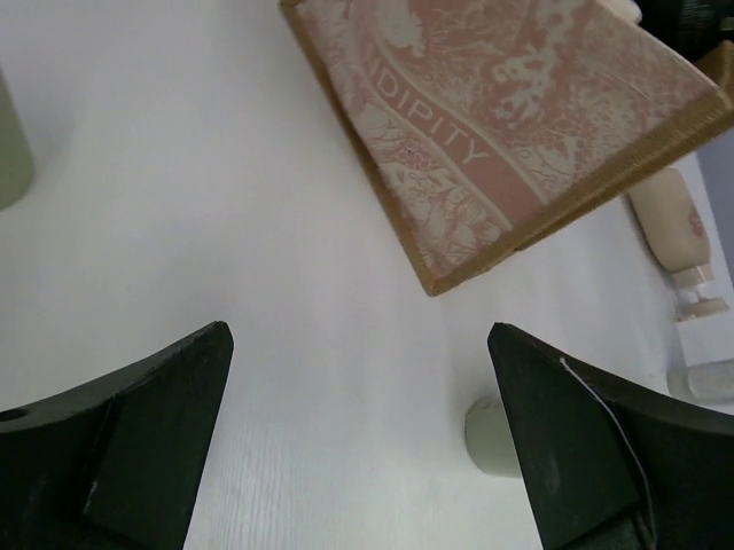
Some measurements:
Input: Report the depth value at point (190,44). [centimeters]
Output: About 39.5 centimeters.
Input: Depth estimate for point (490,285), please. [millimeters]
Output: About 470 millimeters.
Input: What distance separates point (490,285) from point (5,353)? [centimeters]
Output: About 40.4 centimeters.
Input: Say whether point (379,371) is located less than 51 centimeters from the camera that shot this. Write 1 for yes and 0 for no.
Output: 1
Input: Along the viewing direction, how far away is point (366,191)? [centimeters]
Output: About 43.3 centimeters.
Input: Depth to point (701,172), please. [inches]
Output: About 31.1 inches.
